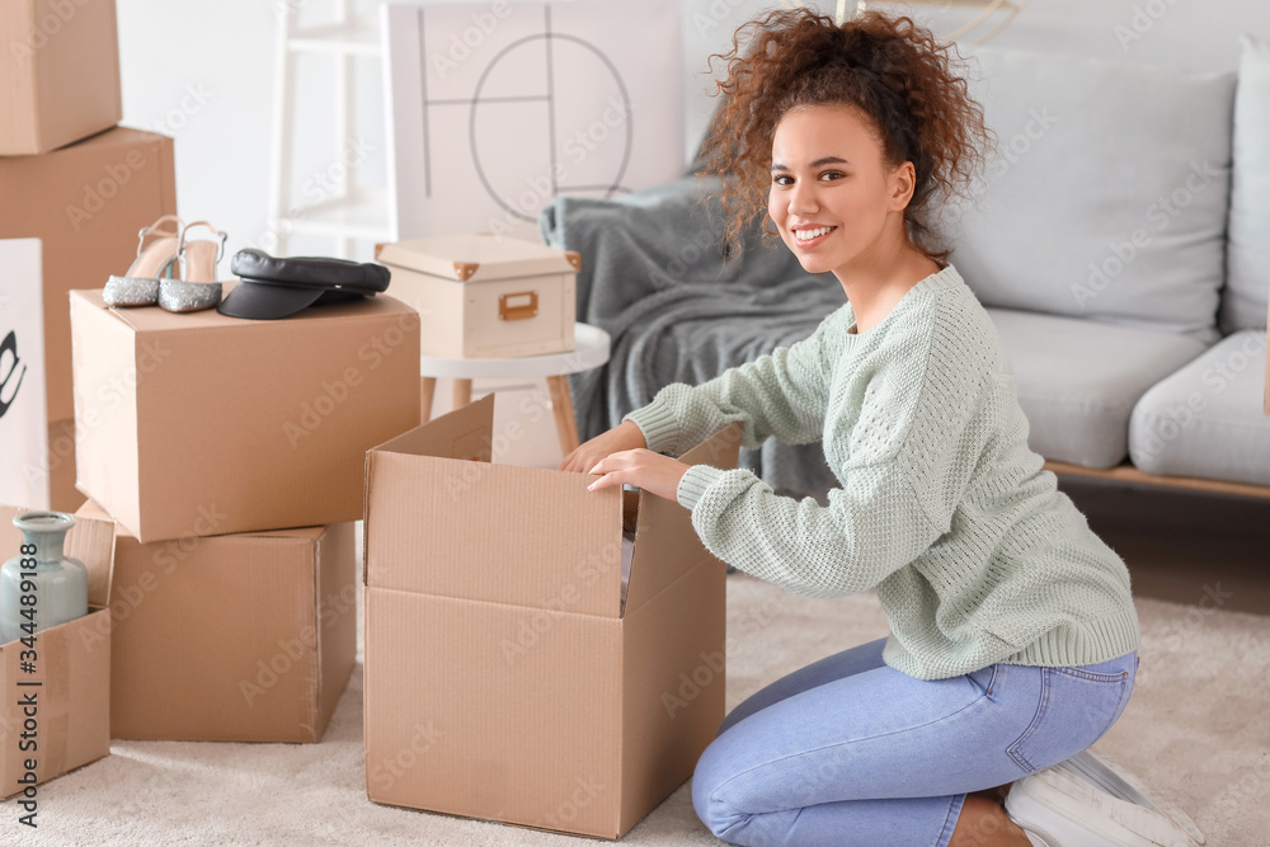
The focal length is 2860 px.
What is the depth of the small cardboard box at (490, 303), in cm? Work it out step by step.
Edges: (386, 292), (576, 290)
Real size: about 33.5 cm
Size in the image = sqrt((576 - 386)^2 + (292 - 290)^2) = 190 px
Distance from the camera = focal length * real size / size in the image = 2860 * 33.5 / 190 = 504.3 cm
